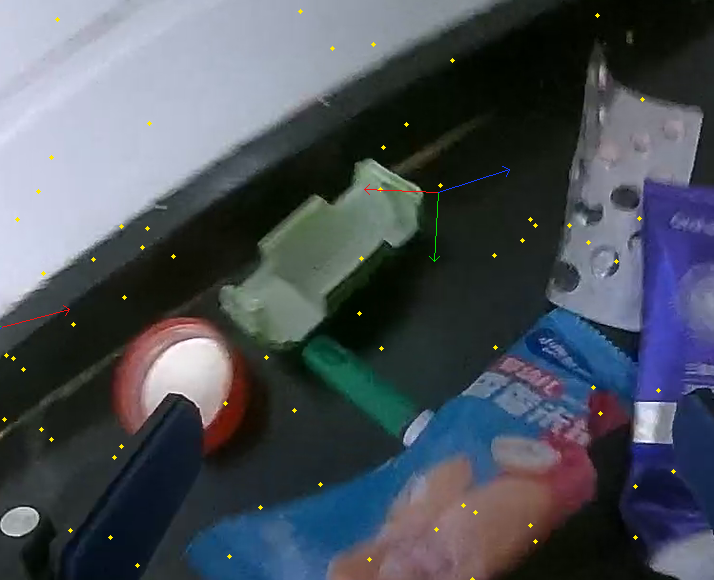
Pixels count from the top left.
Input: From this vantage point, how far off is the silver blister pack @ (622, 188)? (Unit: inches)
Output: 8.0 in
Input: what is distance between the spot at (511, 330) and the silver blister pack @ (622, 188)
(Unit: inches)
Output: 2.8 in
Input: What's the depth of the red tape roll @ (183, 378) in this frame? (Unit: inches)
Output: 8.2 in
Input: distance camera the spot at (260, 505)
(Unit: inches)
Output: 7.5 in
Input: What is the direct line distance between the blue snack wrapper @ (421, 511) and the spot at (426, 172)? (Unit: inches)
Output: 6.0 in
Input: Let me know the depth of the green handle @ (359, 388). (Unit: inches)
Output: 7.5 in
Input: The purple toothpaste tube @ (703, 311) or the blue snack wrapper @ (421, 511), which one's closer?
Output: The blue snack wrapper
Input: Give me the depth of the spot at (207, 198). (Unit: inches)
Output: 8.3 in
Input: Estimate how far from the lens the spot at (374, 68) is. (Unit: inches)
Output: 8.5 in
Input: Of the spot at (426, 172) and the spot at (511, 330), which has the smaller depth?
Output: The spot at (511, 330)
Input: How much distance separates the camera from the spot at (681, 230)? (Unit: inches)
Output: 7.1 in
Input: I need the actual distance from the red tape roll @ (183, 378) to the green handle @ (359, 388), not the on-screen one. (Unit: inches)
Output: 2.7 in
